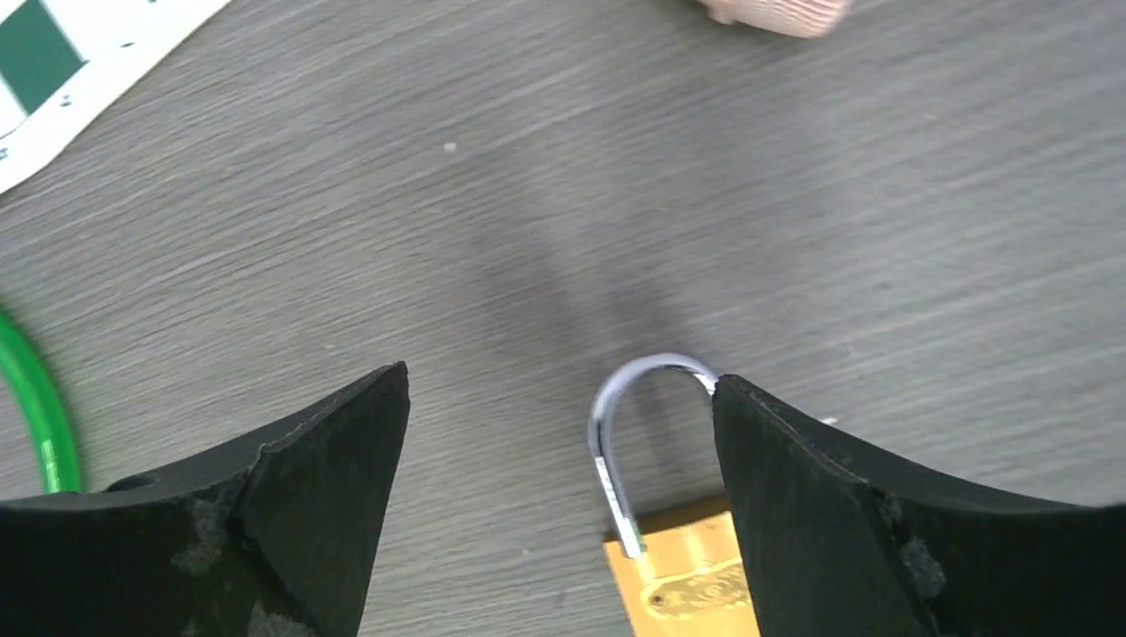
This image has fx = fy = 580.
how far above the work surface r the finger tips 6.5 cm
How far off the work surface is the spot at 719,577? 1.5 cm
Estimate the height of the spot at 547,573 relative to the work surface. 0.0 cm
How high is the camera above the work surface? 21.0 cm
